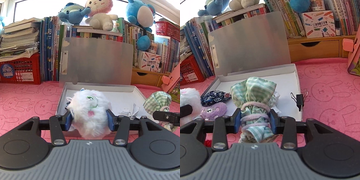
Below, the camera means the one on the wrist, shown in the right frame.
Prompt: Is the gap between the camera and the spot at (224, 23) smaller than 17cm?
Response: nope

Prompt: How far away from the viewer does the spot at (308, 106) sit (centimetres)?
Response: about 27.4cm

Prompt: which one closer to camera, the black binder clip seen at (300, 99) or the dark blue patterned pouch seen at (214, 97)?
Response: the black binder clip

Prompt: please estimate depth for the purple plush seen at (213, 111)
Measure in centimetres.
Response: about 27.0cm

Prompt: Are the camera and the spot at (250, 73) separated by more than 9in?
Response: yep

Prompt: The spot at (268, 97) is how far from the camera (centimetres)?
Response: about 13.9cm

